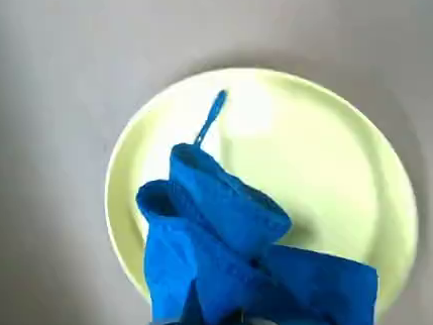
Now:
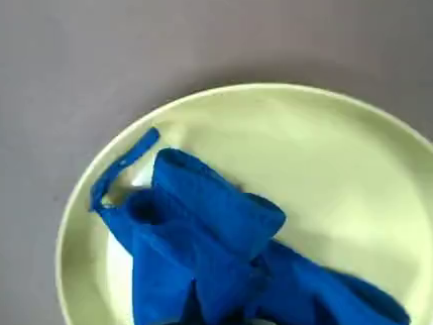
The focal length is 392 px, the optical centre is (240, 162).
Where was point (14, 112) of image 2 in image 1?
[72, 84]
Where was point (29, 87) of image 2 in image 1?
[84, 66]
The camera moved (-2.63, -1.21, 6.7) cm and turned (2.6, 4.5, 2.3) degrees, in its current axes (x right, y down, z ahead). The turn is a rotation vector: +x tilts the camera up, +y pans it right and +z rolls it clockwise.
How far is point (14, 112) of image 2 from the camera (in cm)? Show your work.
In image 1: (72, 84)
Lens distortion: small
Without the rotation = (72, 84) rotated by (-2.6, -4.5, -2.3) degrees = (33, 107)
Parallax in x = 33 − 14 = 19 px
Pixels from centre = 33 − 240 = -207 px
Depth = (focal length × move right − pixels from centre × move ahead) / parallax = (392 × (-2.63) − (-207) × 6.7) / 19 = (-1030.96 − (-1386.9)) / 19 = 355.94 / 19 = 18.7 cm
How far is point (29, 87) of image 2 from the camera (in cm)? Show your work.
In image 1: (84, 66)
Lens distortion: small
Without the rotation = (84, 66) rotated by (-2.6, -4.5, -2.3) degrees = (45, 89)
Parallax in x = 45 − 29 = 16 px
Pixels from centre = 45 − 240 = -195 px
Depth = (focal length × move right − pixels from centre × move ahead) / parallax = (392 × (-2.63) − (-195) × 6.7) / 16 = (-1030.96 − (-1306.5)) / 16 = 275.54 / 16 = 17.2 cm
